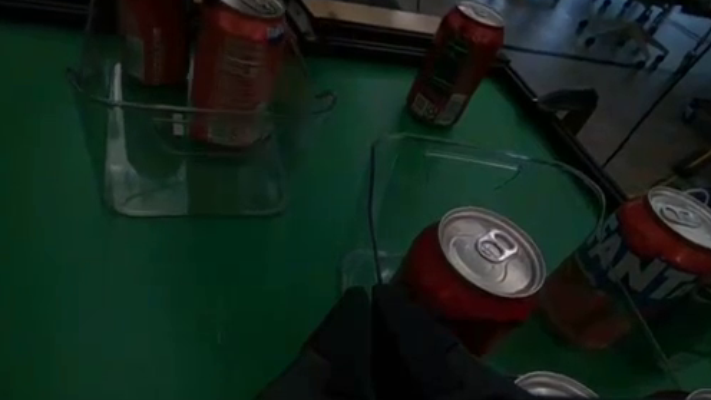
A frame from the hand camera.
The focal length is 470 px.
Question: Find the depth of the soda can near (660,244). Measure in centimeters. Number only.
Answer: 28.8

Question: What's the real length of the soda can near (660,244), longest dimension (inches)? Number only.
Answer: 5.1

